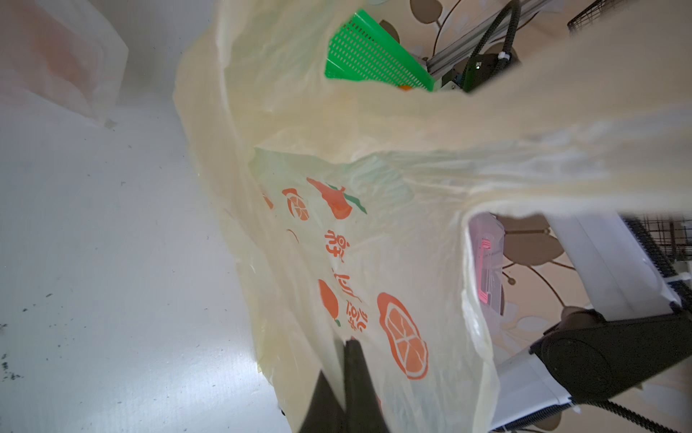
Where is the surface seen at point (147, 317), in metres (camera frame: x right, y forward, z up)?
(-0.238, 0.289, -0.114)

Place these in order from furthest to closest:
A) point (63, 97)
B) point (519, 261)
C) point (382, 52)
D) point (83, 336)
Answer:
1. point (519, 261)
2. point (382, 52)
3. point (83, 336)
4. point (63, 97)

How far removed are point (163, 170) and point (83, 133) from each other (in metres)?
0.079

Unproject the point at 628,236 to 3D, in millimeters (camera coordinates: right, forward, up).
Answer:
(287, 243, -19)

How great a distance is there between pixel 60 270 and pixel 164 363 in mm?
146

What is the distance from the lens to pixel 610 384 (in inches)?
9.41

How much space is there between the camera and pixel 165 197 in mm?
308

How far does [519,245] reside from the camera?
23.26 inches

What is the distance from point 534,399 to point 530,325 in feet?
1.205

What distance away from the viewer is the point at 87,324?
25.9 centimetres

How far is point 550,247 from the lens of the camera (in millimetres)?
545

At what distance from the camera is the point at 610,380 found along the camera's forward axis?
0.784 feet

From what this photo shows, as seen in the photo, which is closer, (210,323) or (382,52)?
(210,323)

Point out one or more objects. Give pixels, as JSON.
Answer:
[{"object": "pale yellow plastic bag", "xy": [374, 244]}]

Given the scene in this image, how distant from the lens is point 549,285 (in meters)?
0.550

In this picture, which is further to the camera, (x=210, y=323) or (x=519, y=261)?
(x=519, y=261)

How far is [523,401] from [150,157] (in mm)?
548

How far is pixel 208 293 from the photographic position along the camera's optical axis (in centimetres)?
32.8
